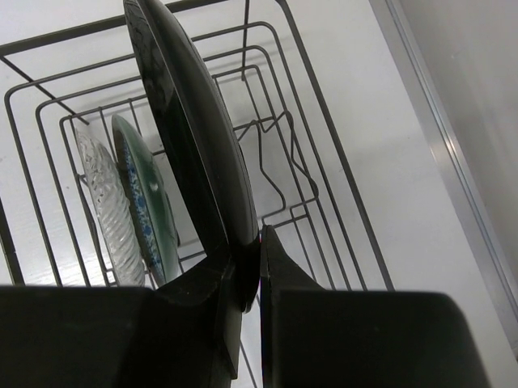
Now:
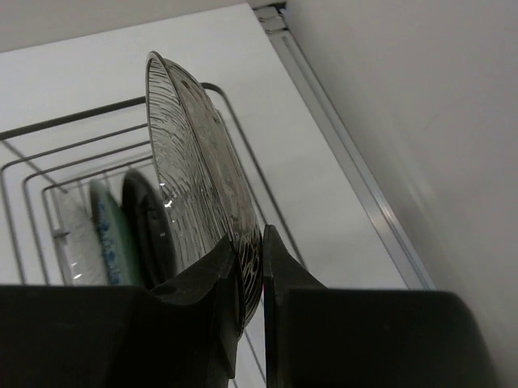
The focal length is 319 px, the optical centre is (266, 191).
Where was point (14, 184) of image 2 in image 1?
[25, 113]
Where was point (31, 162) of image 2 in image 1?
[44, 86]
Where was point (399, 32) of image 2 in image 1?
out of view
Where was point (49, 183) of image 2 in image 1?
[68, 112]
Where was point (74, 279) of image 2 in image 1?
[100, 226]
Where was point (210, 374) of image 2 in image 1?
on the gripper
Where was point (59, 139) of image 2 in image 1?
[75, 57]
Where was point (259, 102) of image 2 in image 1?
[319, 18]
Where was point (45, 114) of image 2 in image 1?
[56, 23]
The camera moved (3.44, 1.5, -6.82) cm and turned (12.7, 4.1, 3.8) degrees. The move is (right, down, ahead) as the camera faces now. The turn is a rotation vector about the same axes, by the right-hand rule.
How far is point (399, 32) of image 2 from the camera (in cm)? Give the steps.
Match in image 1: out of view, so can't triangulate
Estimated depth ≈ 38.5 cm
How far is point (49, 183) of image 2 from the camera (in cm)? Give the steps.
Match in image 1: (68, 112)
Lens distortion: small
Corrected for the turn = (68, 112) rotated by (-12.7, -4.1, -3.8) degrees = (38, 196)
Shift in y = 196 − 183 = 13 px
Pixels from centre = 196 − 191 = 5 px
Depth = (focal length × move down − pixels from centre × move ahead) ÷ shift = (319 × 1.5 − 5 × (-6.82)) ÷ 13 = (478.5 − (-34.1)) ÷ 13 = 512.6 ÷ 13 = 39.4 cm
